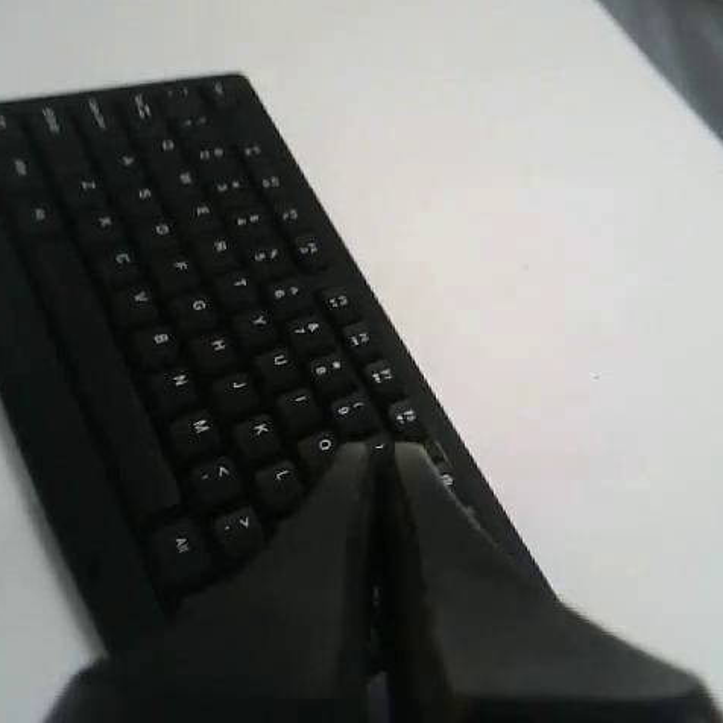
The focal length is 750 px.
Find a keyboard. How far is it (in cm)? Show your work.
Location: (190, 342)
Edge pixels: (11, 422), (367, 284)
Size in pixels = √((367 - 11)² + (422 - 284)²) = 382 px
Real size ≈ 14.7 cm
Depth = focal length × real size / size in pixels = 750 × 14.7 / 382 = 28.9 cm
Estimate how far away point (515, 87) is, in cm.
47.4
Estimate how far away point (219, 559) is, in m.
0.244
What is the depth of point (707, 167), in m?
0.498
